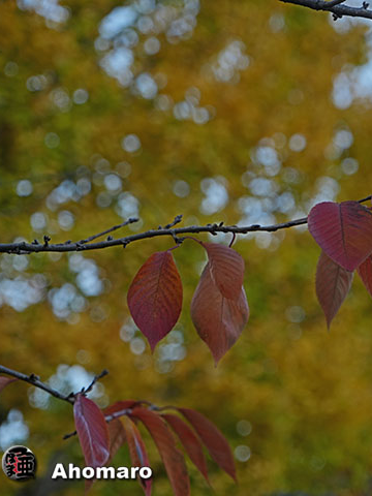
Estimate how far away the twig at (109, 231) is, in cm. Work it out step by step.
Endpoints: (78, 242), (138, 218)
Real span ≈ 5.0 cm
Span in pixels = √((138 − 78)² + (242 − 218)²) = 65 px
Focal length ≈ 2640 px
Depth = focal length × real span ÷ span in pixels = 2640 × 5.0 ÷ 65 = 203.1 cm
